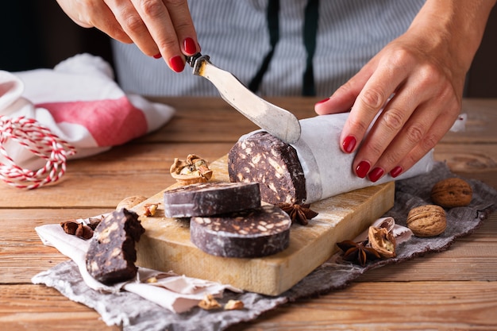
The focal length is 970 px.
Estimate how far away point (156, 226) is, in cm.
84.4
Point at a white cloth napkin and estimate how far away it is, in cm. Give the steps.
Pixel: (141, 286)
Edge pixels: (35, 229), (240, 290)
Size in pixels = √((240 − 35)² + (290 − 229)²) = 214 px
Real size ≈ 17.4 cm
Depth = focal length × real size / size in pixels = 970 × 17.4 / 214 = 78.9 cm
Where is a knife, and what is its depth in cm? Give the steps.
Pixel: (248, 101)
Edge pixels: (186, 56), (298, 138)
Size in pixels = √((298 − 186)² + (138 − 56)²) = 139 px
Real size ≈ 12.5 cm
Depth = focal length × real size / size in pixels = 970 × 12.5 / 139 = 87.2 cm
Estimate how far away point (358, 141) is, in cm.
91.2
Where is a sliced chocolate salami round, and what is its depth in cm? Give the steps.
Pixel: (243, 232)
Edge pixels: (190, 236), (289, 229)
Size in pixels = √((289 − 190)² + (236 − 229)²) = 99 px
Real size ≈ 8.0 cm
Depth = focal length × real size / size in pixels = 970 × 8.0 / 99 = 78.4 cm
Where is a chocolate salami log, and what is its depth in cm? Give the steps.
Pixel: (302, 163)
Edge pixels: (228, 163), (431, 163)
Size in pixels = 431 − 228 = 203 px
Real size ≈ 18.6 cm
Depth = focal length × real size / size in pixels = 970 × 18.6 / 203 = 88.9 cm
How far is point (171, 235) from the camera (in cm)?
82.7
